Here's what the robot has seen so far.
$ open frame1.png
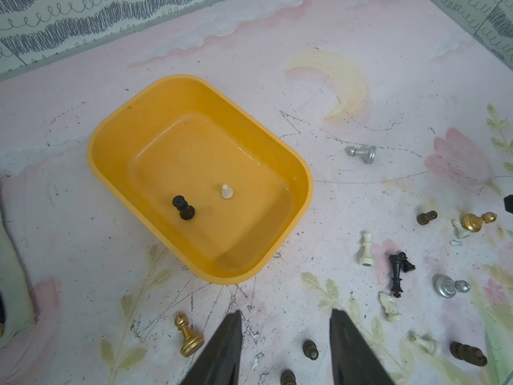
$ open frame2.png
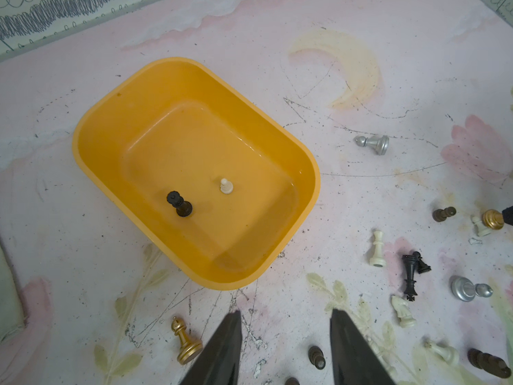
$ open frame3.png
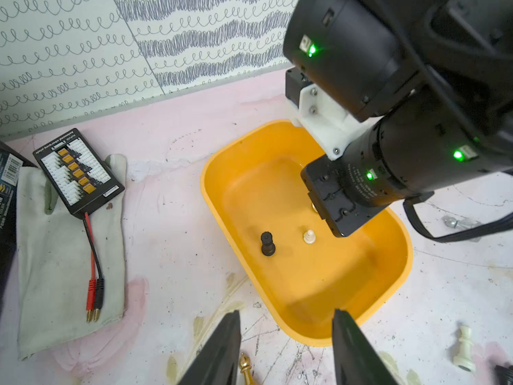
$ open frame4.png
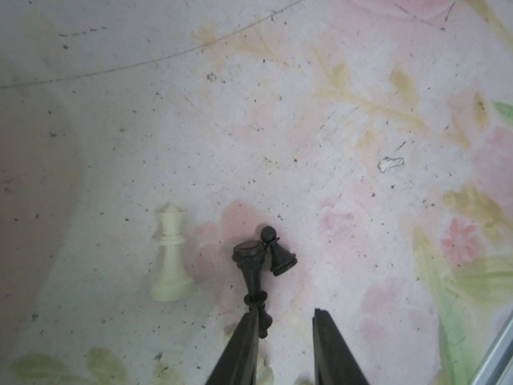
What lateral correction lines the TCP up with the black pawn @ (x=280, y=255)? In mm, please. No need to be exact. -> It's 3 mm to the left.
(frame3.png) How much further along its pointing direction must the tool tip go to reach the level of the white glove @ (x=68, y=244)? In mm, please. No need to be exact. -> Roughly 176 mm.
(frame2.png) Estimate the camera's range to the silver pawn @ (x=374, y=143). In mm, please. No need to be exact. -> Roughly 318 mm from the viewpoint.
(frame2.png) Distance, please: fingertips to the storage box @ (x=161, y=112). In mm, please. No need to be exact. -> It's 309 mm.
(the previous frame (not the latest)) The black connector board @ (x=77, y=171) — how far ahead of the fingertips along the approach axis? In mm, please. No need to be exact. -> Looks like 250 mm.
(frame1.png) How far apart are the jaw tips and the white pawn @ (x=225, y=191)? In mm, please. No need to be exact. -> About 233 mm.
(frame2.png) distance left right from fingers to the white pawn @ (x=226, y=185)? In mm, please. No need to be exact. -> 73 mm to the left to line up with the white pawn @ (x=226, y=185).
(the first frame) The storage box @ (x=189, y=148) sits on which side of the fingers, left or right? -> Left, as far as I can tell.
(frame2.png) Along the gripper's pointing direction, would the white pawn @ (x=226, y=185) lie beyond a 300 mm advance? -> No
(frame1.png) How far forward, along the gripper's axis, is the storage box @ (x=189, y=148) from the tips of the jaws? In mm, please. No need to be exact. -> 262 mm more.
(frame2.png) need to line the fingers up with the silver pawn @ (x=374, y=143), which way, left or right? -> Should be right.
